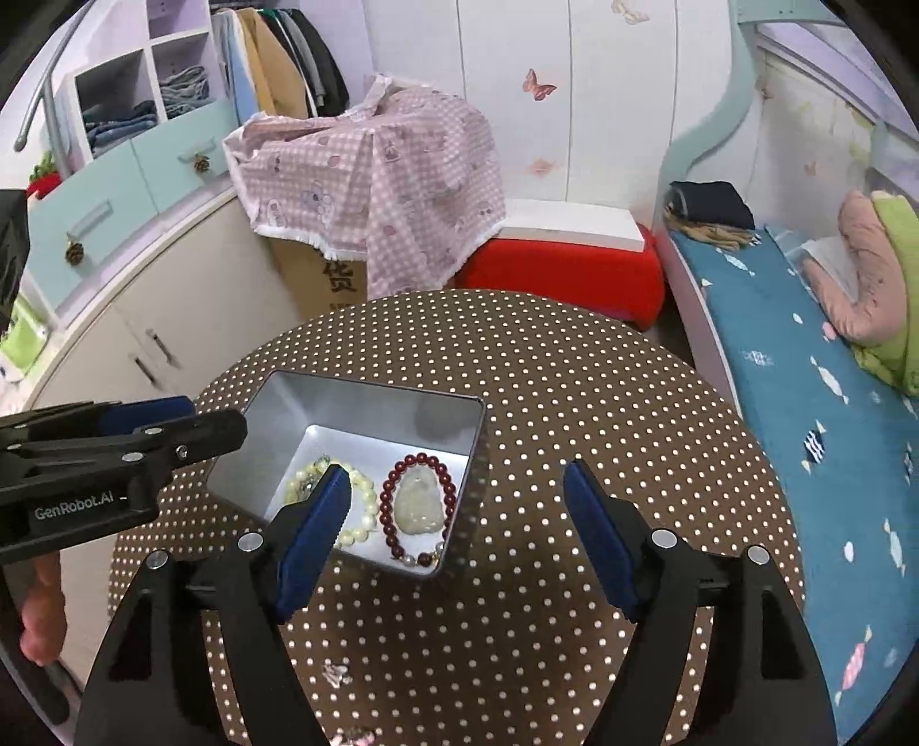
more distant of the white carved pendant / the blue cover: the blue cover
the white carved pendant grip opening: 30 mm
